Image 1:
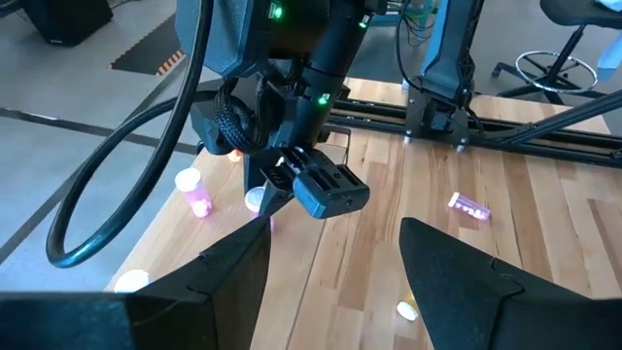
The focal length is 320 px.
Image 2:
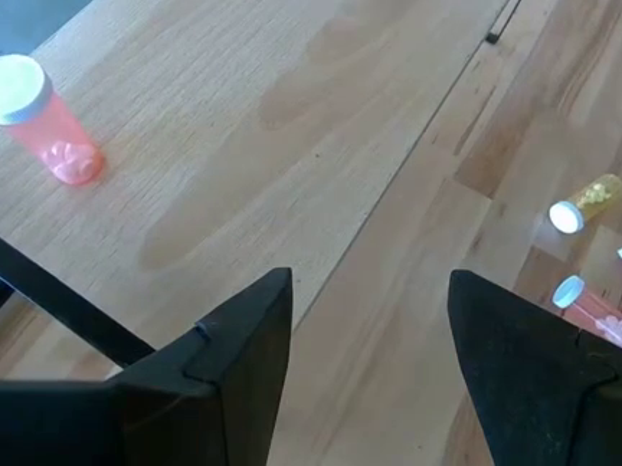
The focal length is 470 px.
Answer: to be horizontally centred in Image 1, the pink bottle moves right.
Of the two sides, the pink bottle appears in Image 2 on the left.
